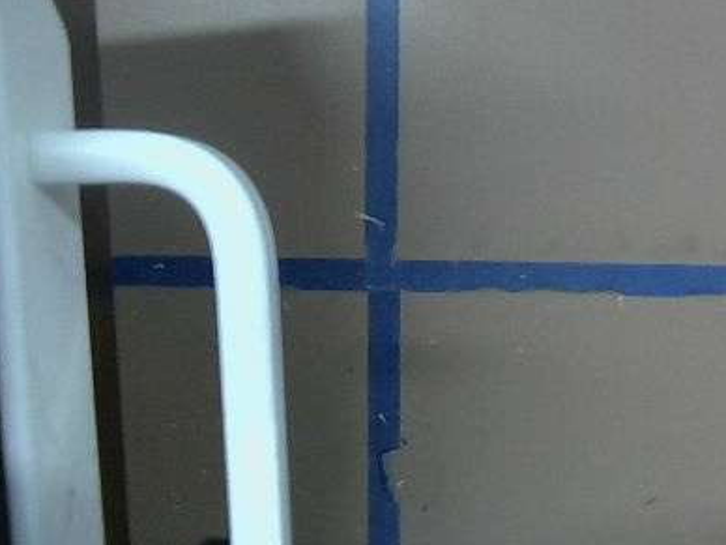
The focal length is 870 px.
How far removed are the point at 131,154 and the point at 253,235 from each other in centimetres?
2.2

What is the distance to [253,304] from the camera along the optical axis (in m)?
0.133

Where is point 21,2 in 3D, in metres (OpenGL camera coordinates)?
(-0.051, 0.040, -0.133)

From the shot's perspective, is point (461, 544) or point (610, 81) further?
point (461, 544)

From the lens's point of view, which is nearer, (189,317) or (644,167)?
(644,167)

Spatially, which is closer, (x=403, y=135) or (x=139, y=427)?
(x=403, y=135)

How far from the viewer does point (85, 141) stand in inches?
5.37

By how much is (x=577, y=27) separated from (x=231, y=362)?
6.55 inches

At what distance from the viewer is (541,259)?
0.848 feet

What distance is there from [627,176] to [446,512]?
11.7 cm

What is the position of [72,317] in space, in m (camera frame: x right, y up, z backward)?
(-0.046, -0.007, -0.144)

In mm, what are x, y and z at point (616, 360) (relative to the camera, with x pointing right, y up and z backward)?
(77, -27, -258)

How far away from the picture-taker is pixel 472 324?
0.264 meters

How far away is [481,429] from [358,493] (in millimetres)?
44

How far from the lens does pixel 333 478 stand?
0.276m

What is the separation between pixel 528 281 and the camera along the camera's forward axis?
0.850 feet

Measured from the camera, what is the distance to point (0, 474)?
13.7 cm

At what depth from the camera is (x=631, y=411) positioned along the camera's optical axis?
0.259 metres

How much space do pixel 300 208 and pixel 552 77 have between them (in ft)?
0.282

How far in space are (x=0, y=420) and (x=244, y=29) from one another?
0.528 feet

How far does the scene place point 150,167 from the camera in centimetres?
13.5
